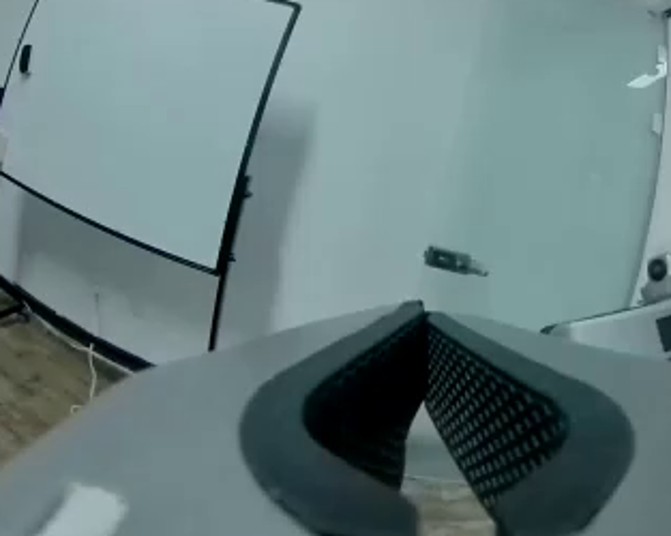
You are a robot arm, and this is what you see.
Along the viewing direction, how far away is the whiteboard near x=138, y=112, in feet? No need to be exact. Its depth is about 3 ft.
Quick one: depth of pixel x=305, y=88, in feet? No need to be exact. That's 4 ft.
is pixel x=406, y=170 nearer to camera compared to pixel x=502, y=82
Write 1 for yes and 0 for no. 0
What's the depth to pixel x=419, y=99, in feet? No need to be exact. 4 ft or so.
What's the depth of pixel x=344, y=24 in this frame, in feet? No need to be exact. Pixel x=344, y=24 sits about 4 ft away.
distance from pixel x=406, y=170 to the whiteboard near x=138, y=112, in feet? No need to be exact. 3 ft
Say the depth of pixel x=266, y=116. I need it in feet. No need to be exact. About 4 ft.
